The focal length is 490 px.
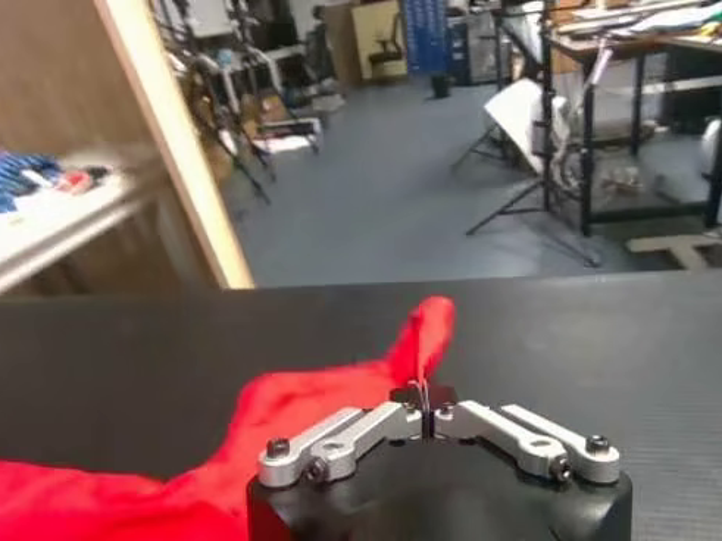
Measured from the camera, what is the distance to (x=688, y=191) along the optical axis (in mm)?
2157

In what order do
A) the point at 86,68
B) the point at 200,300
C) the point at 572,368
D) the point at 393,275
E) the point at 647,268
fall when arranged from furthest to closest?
the point at 393,275
the point at 647,268
the point at 86,68
the point at 200,300
the point at 572,368

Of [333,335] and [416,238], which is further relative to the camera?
[416,238]

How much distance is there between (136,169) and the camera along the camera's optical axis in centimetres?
98.0

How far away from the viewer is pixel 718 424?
8.28 inches

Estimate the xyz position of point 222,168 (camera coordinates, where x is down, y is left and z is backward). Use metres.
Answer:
(-0.788, 1.061, -3.849)

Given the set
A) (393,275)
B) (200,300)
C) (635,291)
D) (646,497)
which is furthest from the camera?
(393,275)

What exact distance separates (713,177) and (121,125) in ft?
6.611

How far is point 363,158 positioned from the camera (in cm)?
372.3

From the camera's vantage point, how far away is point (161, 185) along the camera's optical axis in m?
1.042

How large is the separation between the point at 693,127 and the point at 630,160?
76.8cm

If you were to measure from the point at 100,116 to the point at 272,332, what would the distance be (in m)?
1.163

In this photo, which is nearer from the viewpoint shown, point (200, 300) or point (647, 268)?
point (200, 300)

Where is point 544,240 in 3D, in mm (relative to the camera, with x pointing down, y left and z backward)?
(-129, -787, -2018)

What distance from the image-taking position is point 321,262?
231.4cm

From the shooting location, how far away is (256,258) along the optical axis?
8.266ft

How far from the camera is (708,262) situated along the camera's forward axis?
1581 mm

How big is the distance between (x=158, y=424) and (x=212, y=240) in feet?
2.284

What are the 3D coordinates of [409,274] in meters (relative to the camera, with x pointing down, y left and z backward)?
(0.016, -0.206, -2.026)

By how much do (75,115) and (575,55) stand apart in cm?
158.0

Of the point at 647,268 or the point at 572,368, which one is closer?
the point at 572,368

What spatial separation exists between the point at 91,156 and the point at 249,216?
2.074 metres

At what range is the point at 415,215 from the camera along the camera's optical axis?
8.452 ft
